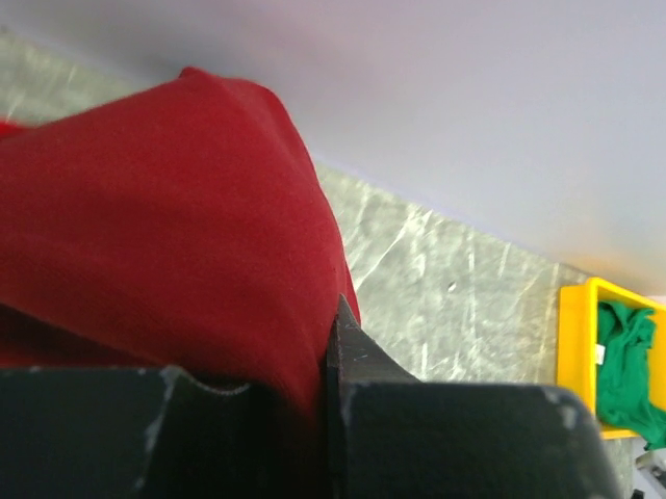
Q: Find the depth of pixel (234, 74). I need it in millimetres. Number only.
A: 297
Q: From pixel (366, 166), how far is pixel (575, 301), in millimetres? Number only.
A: 463
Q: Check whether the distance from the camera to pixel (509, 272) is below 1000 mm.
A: Yep
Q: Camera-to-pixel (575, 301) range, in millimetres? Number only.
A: 662
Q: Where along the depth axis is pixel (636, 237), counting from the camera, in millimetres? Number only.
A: 519
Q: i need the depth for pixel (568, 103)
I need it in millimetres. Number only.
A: 272
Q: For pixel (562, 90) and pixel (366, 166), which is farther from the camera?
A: pixel (366, 166)
